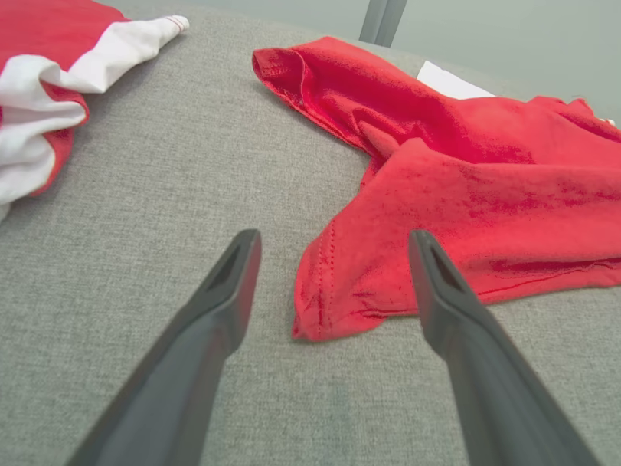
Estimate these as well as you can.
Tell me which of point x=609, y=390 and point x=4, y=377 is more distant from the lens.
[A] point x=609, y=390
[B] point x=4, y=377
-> A
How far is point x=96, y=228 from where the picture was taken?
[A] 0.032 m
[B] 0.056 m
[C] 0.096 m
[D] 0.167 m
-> D
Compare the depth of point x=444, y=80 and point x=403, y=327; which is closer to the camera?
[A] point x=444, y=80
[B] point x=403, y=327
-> B
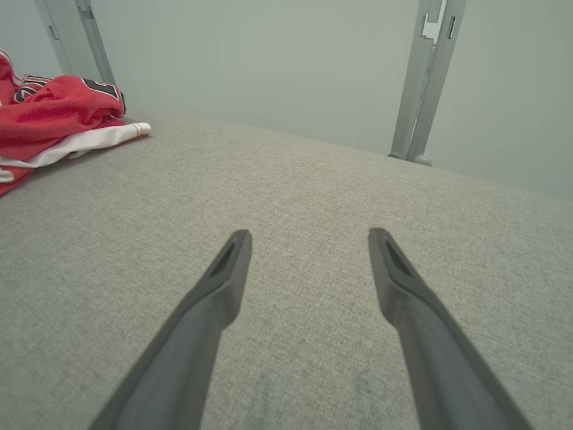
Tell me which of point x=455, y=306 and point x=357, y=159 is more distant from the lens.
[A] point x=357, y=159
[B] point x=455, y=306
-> A
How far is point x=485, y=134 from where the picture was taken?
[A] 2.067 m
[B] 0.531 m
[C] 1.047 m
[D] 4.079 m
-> B
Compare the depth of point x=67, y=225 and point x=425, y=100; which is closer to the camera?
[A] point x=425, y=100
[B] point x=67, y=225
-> B
